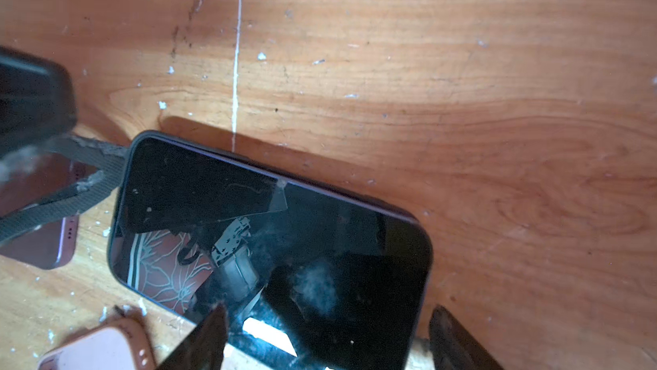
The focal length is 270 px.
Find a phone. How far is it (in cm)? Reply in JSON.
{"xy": [314, 261], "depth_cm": 10.7}
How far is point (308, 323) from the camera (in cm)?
10.8
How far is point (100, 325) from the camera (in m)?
0.153
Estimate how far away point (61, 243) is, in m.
0.154
